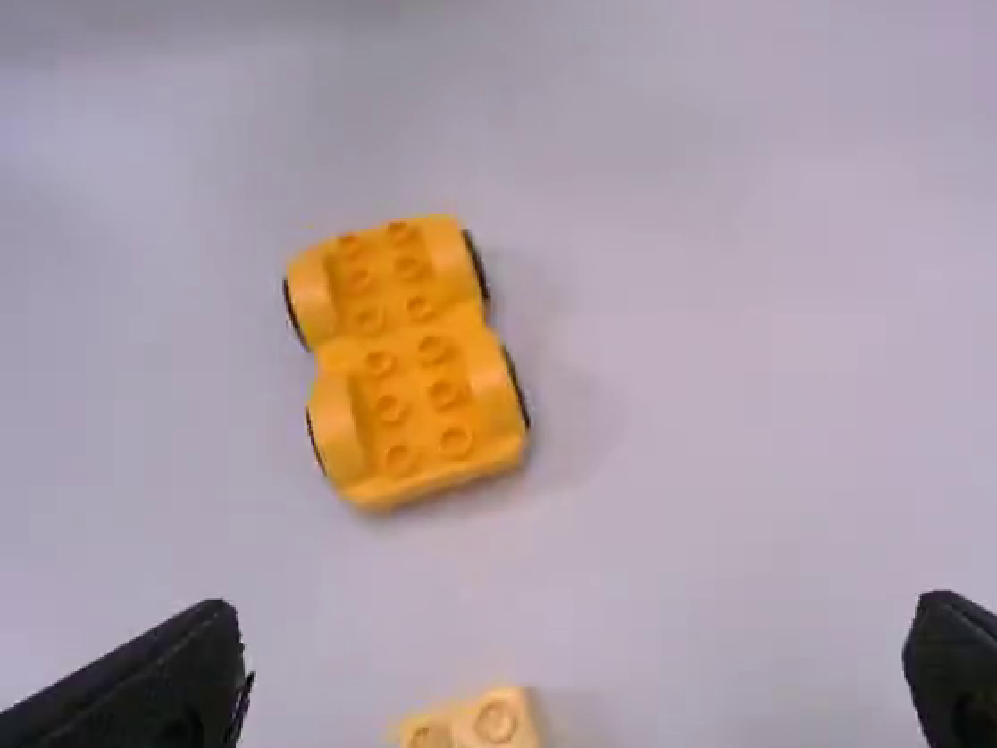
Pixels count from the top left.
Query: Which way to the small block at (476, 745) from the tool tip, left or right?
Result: left
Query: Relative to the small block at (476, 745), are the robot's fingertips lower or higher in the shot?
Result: higher
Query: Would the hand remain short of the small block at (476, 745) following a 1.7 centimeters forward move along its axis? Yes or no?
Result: yes
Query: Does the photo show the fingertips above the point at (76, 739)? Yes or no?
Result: yes
